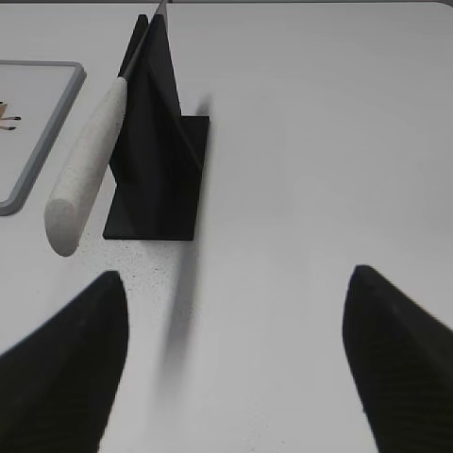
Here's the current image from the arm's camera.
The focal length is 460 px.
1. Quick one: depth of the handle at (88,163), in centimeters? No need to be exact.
25
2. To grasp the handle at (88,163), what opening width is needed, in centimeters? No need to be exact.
2
